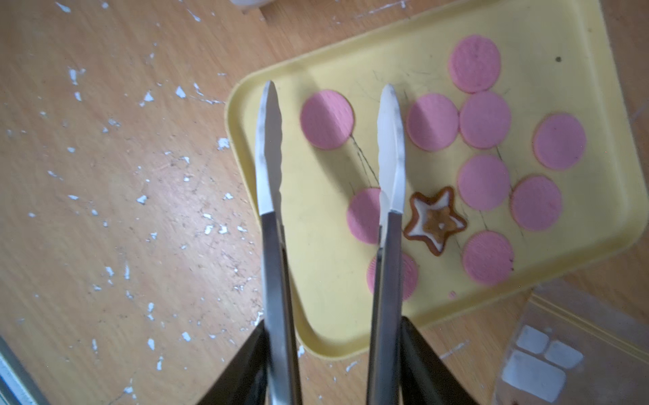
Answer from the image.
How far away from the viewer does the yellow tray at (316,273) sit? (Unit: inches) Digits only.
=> 7.4
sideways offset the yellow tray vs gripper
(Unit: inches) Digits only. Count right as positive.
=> -0.4
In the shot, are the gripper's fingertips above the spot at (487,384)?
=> Yes.
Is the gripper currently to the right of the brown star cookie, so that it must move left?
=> No.
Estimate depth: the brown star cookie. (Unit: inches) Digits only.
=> 6.9
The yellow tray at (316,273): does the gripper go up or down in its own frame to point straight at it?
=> down
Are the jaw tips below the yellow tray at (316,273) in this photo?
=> Yes.
